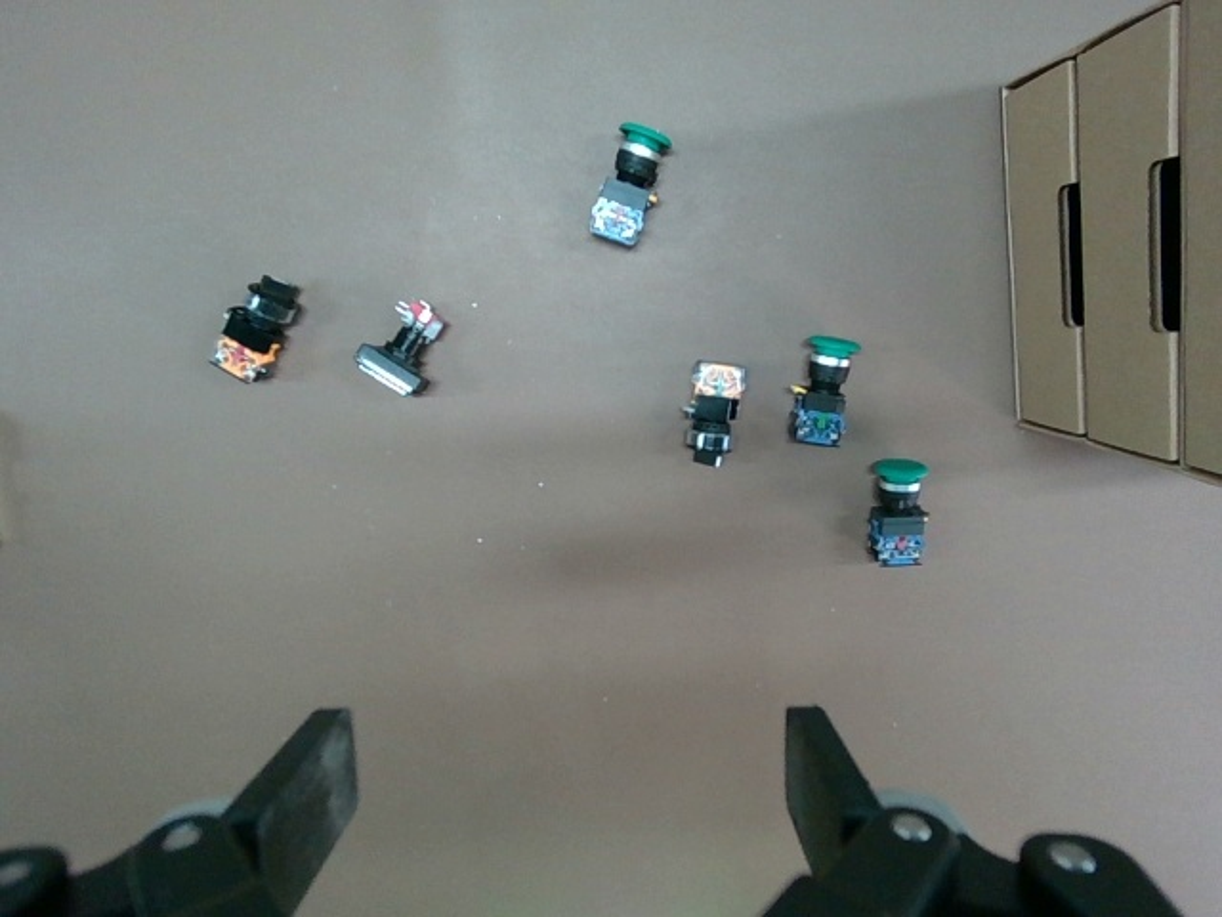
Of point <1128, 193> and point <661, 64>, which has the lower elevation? point <661, 64>
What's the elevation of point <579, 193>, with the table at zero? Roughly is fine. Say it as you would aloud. zero centimetres
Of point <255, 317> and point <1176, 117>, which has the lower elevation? point <255, 317>
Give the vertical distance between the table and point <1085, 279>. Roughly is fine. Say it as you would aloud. nine centimetres
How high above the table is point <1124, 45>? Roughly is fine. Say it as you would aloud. thirteen centimetres
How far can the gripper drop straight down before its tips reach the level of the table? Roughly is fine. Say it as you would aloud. forty-two centimetres
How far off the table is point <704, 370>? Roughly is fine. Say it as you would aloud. two centimetres
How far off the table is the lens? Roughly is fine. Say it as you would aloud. fifty-seven centimetres
